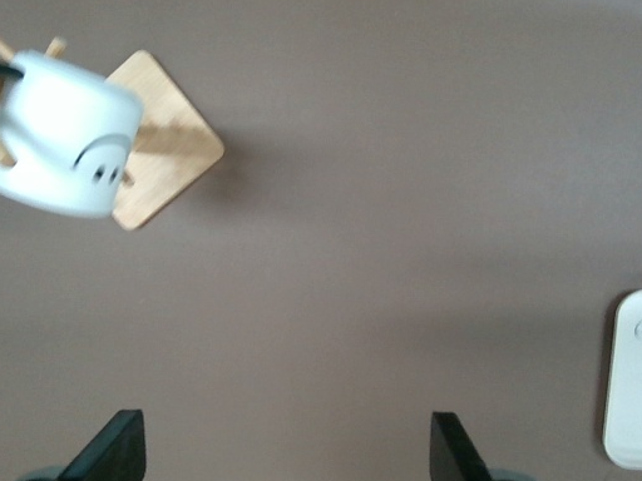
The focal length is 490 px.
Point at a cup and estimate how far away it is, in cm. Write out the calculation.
Location: (68, 124)
Edges: (10, 197), (56, 59)
Size in the image = sqrt((56 - 10)^2 + (197 - 59)^2) = 145 px
Physical size: about 9.5 cm
Distance from the camera = focal length * physical size / size in the image = 490 * 9.5 / 145 = 32.1 cm
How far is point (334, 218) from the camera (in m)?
0.597
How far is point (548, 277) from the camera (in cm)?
59.0
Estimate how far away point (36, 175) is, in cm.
31.3
